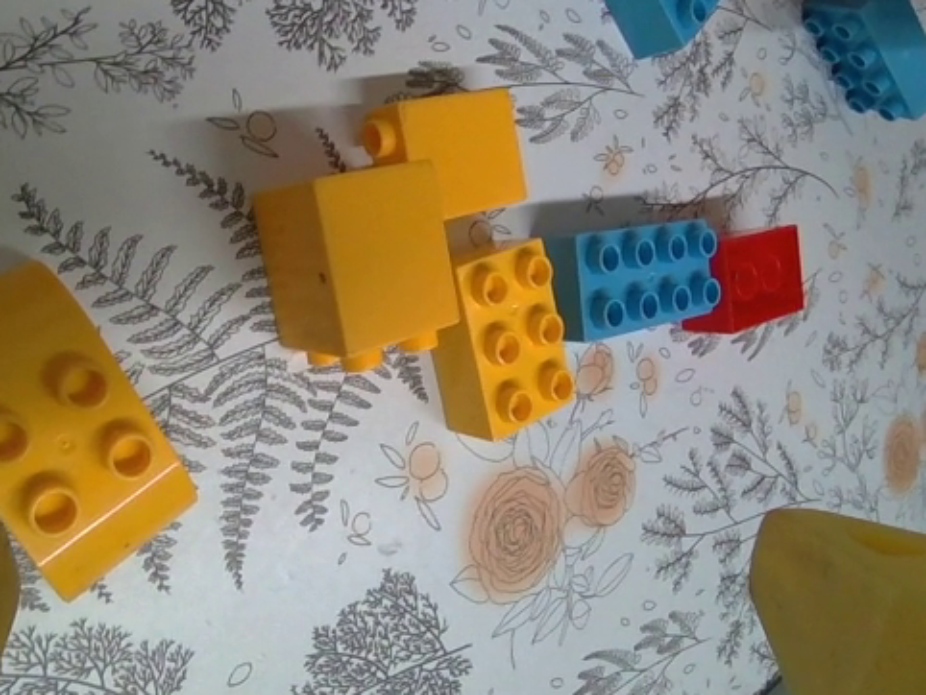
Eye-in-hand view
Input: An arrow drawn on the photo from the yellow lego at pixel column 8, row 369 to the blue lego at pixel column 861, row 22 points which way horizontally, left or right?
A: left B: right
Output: B
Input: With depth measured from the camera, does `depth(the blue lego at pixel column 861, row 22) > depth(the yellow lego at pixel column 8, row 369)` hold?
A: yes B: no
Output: A
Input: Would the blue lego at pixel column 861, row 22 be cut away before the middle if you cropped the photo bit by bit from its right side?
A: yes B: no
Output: A
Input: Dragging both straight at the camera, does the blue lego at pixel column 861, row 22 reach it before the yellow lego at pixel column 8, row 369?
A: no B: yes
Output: A
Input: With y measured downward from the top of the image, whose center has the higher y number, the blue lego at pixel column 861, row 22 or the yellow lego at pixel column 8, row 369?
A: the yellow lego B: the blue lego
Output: A
